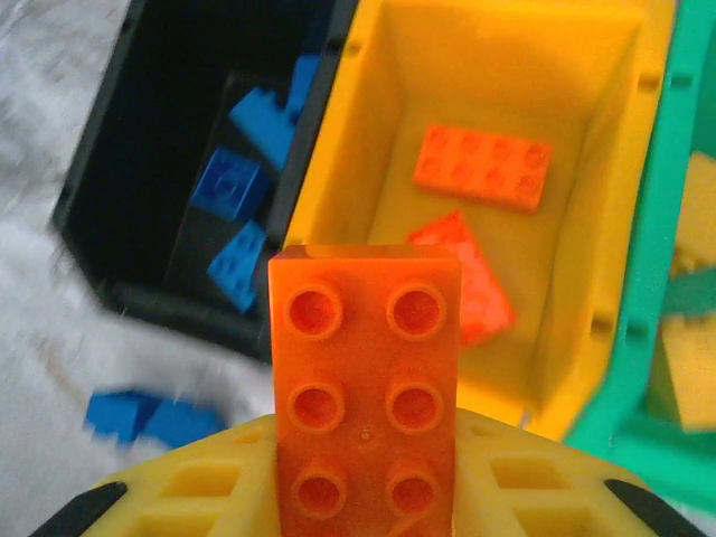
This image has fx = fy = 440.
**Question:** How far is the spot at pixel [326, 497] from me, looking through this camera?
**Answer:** Roughly 2.9 in from the viewpoint.

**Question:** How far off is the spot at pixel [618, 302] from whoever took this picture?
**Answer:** It's roughly 5.6 in from the lens.

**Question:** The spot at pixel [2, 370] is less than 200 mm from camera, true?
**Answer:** no

